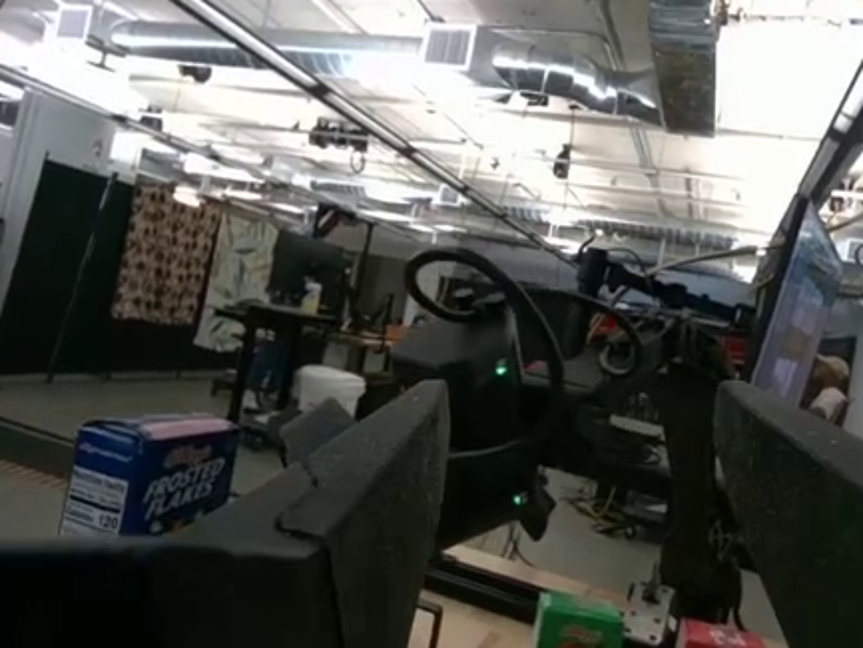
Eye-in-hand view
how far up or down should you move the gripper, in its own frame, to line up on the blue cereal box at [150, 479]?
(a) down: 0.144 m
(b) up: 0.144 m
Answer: (a)
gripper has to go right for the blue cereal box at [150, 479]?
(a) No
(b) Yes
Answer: (a)
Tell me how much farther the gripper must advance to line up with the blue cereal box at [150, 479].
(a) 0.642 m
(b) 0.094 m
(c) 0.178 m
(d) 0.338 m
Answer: (c)
